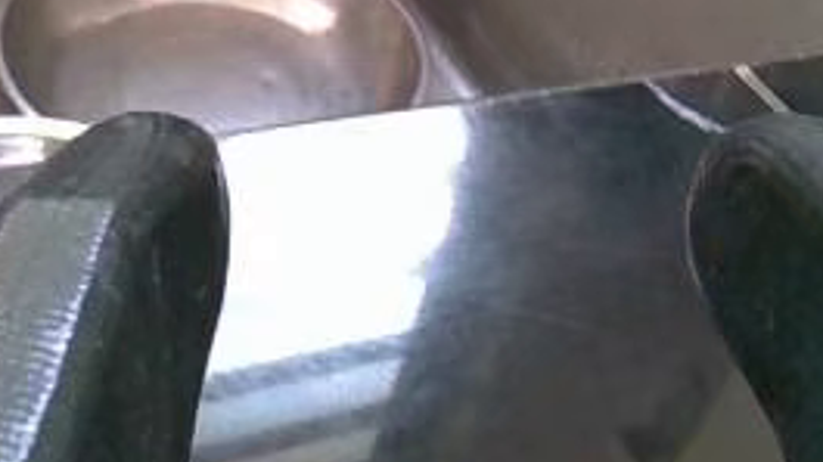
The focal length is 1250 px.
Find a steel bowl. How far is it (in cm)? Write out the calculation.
Position in the image: (228, 26)
Edges: (1, 27), (414, 27)
Size in pixels = 414 - 1 = 413 px
Real size ≈ 17.1 cm
Depth = focal length × real size / size in pixels = 1250 × 17.1 / 413 = 51.8 cm
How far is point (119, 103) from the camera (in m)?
0.51
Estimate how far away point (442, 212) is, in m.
0.15
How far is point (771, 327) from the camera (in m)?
0.09
